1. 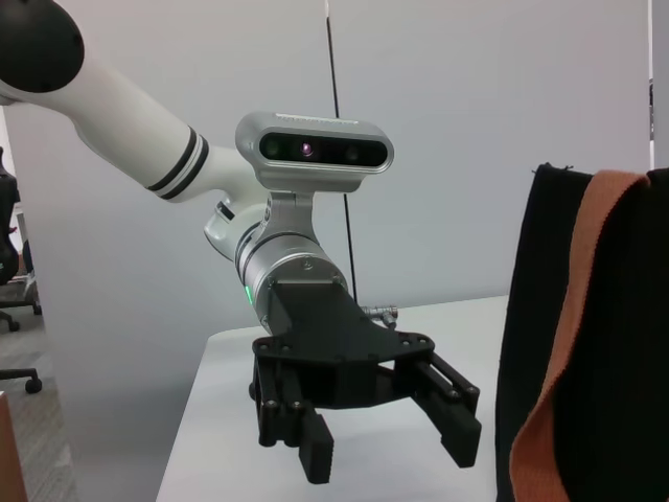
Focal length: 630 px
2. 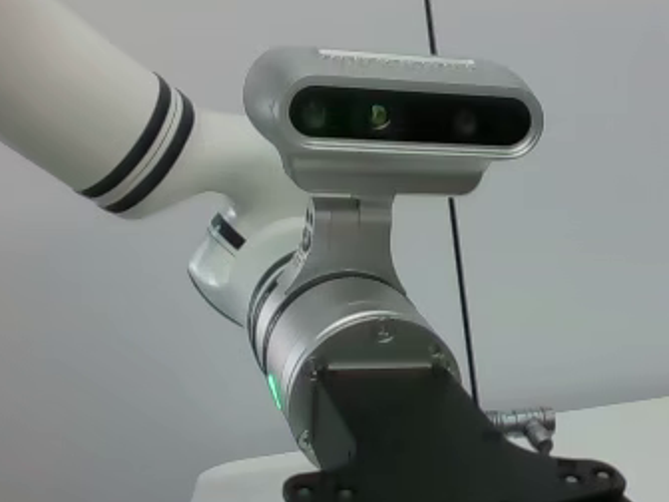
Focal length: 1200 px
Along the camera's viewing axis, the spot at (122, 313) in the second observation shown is 83.7cm out.
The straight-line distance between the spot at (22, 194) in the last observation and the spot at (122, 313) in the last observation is 10.1cm.
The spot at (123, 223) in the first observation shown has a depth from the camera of 80.9cm.
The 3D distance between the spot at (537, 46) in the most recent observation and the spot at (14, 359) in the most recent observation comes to 41.1cm.
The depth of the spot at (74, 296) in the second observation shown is 83.6cm.
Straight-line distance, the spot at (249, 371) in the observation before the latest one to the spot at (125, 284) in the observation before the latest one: 23.6cm.
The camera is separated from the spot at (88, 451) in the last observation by 85.1cm.
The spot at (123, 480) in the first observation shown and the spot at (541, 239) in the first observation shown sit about 78.2cm from each other.
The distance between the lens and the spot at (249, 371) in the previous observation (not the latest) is 69.8cm.
